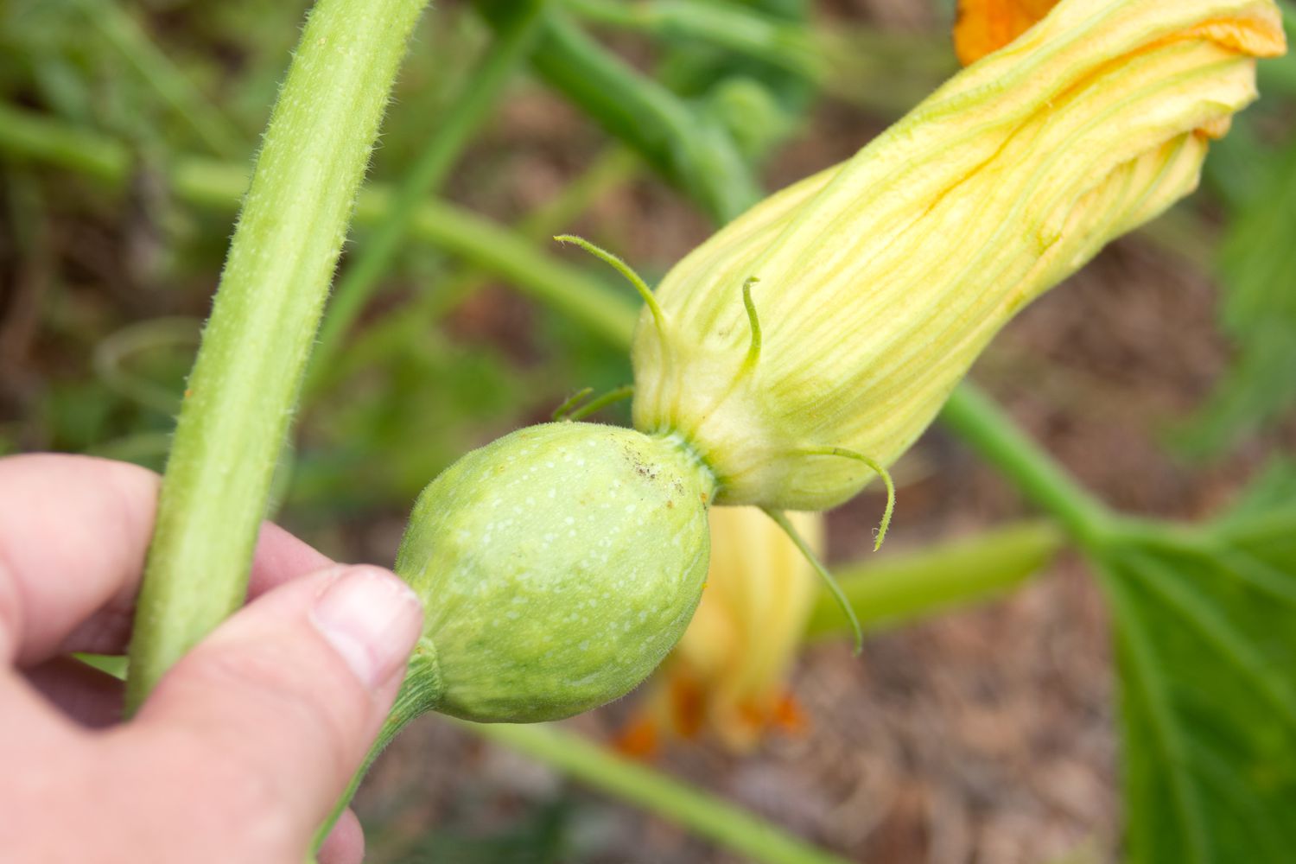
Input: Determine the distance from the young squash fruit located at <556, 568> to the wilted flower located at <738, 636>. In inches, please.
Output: 5.8 in
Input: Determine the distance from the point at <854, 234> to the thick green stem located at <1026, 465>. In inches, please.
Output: 4.3 in
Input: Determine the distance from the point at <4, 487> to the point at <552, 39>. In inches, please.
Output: 5.8 in
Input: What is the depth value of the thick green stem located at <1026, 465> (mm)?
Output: 332 mm
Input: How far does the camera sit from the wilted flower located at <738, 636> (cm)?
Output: 36.7 cm
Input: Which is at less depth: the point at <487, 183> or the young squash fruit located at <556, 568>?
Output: the young squash fruit located at <556, 568>
